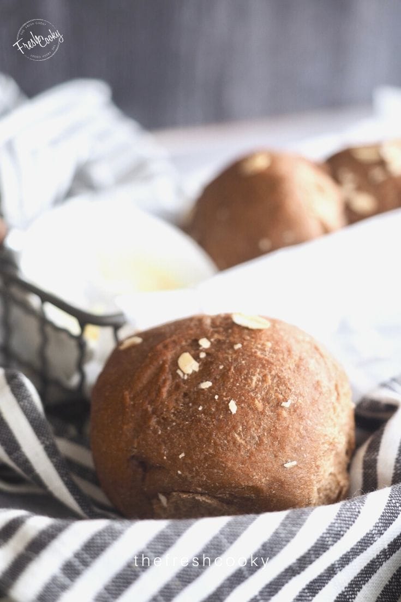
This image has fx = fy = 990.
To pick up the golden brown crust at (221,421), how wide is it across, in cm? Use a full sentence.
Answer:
The real-world width of the golden brown crust at (221,421) is close to 7.7 cm.
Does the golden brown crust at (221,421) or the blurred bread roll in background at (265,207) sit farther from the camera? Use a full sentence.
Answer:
Between the golden brown crust at (221,421) and the blurred bread roll in background at (265,207), the one lying at greater depth is the blurred bread roll in background.
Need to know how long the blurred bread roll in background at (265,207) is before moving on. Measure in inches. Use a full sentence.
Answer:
Based on the photo, the length of the blurred bread roll in background at (265,207) is estimated at 2.6 in.
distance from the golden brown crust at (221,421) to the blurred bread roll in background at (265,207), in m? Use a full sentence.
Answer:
Between the golden brown crust at (221,421) and the blurred bread roll in background at (265,207), the distance is 0.142 m.
